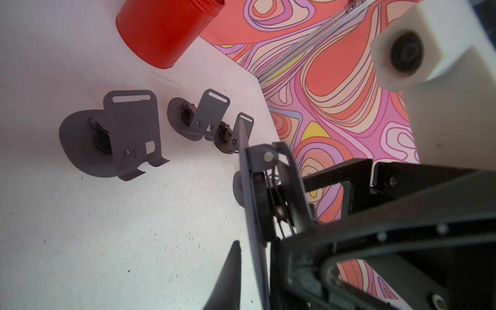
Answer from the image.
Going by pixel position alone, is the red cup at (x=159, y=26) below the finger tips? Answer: No.
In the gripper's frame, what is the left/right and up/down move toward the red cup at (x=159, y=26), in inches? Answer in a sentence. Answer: Lining up the fingers on the red cup at (x=159, y=26) means moving them 5.5 in left and 5.1 in up.
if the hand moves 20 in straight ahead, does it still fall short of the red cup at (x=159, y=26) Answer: No
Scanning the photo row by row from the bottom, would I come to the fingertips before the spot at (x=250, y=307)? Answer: No.
